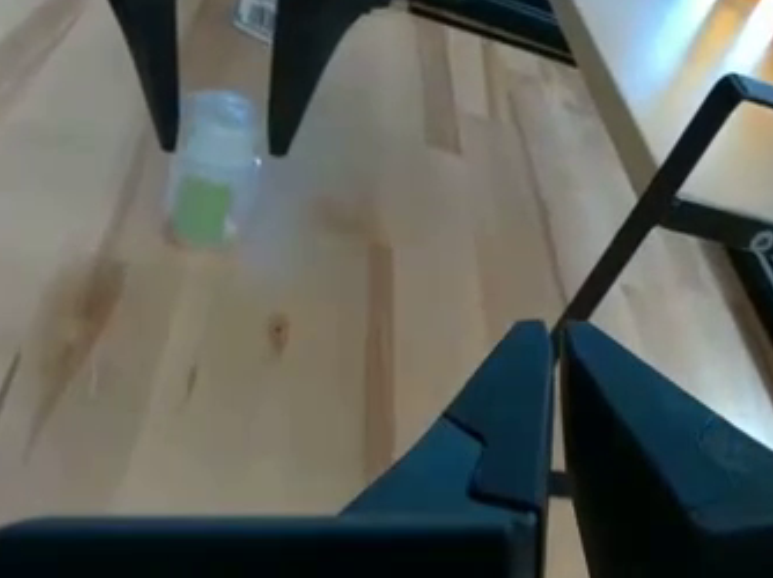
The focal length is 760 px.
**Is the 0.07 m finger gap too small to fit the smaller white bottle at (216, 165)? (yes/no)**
No

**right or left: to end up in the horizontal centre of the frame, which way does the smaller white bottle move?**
Right

